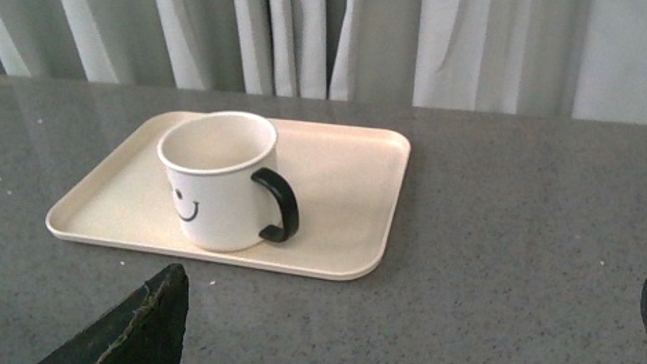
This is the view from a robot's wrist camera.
[request] Tell me which way, left or right, the TCP should go for the handle. Reply in plain English.
[reply] To line up with the handle, the gripper must shift left.
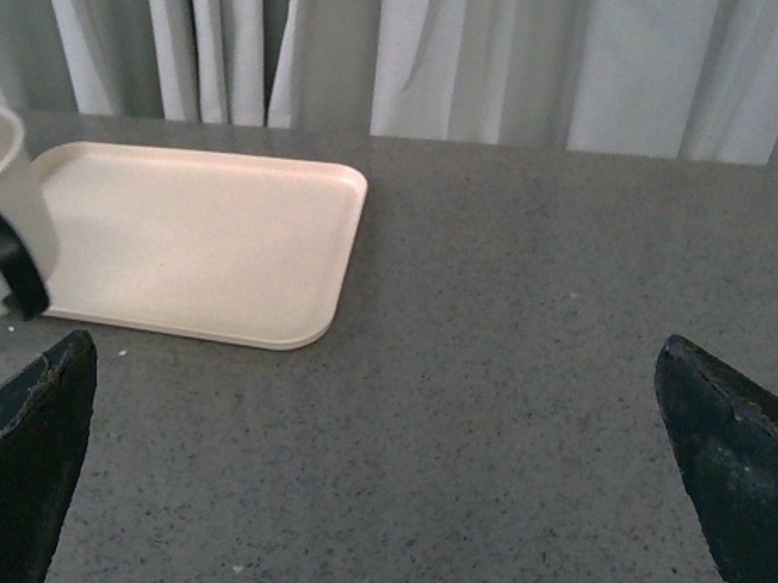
[request] Tell me which way, left or right, the TCP should go for the handle. Reply in plain English.
[reply] To line up with the handle, the gripper must shift left.
